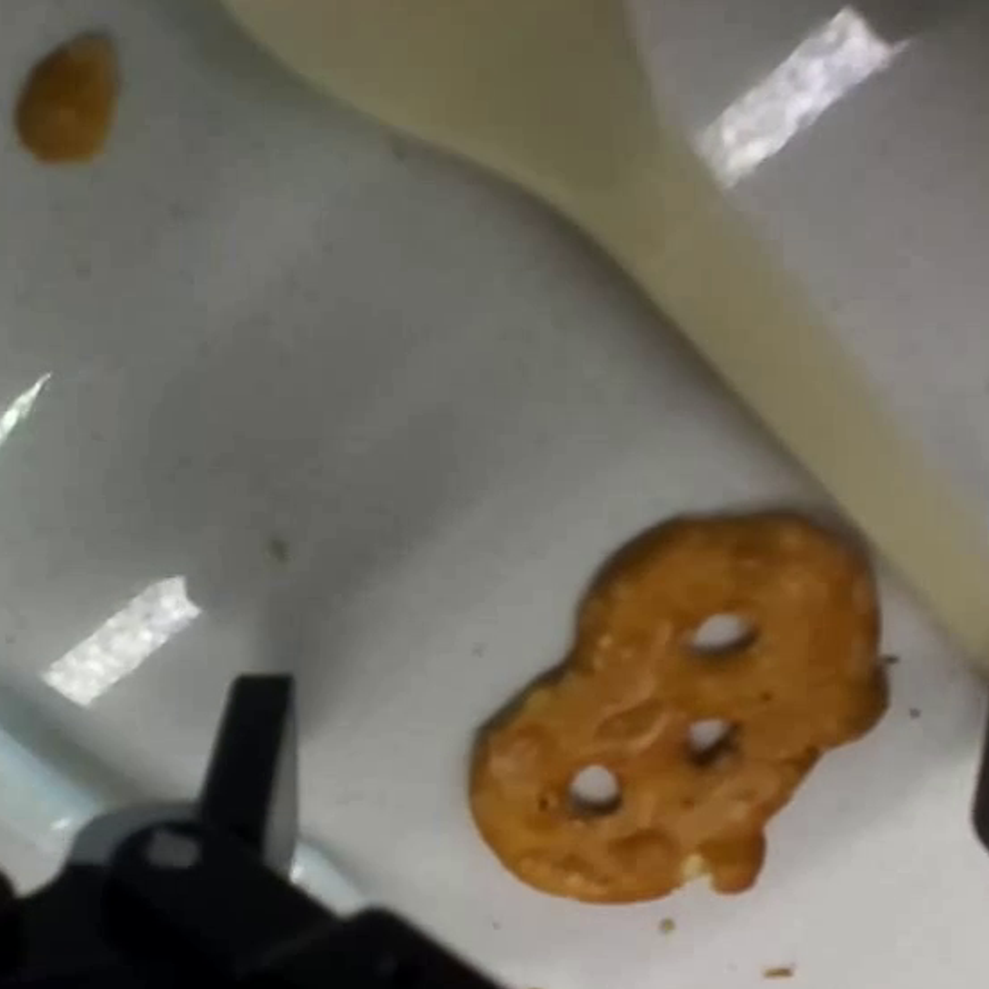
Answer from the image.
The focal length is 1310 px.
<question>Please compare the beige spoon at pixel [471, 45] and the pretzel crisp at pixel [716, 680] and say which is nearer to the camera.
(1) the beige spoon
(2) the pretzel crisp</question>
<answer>1</answer>
